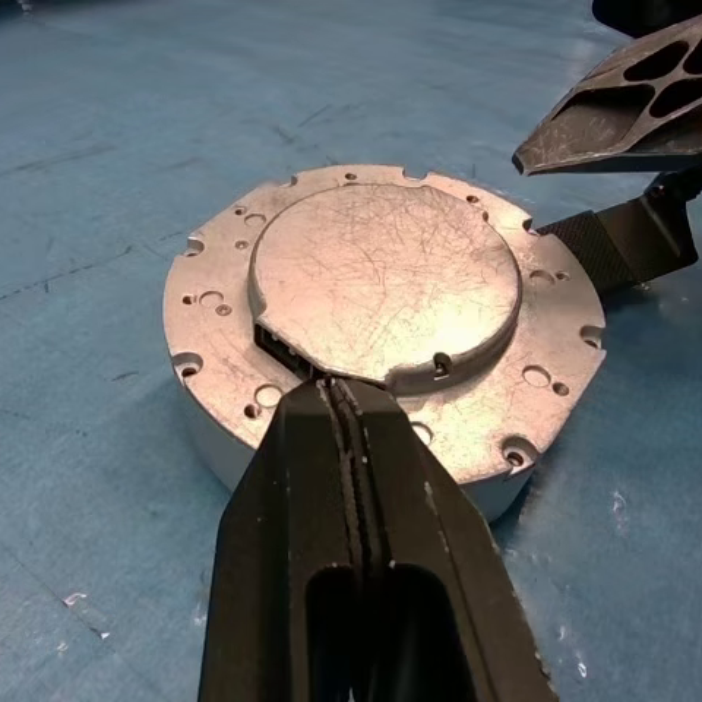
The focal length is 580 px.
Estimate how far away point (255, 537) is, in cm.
6.3
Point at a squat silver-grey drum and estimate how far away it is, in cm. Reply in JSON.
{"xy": [417, 285], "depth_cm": 11.9}
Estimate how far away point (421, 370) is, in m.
0.11
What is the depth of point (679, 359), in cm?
16.5
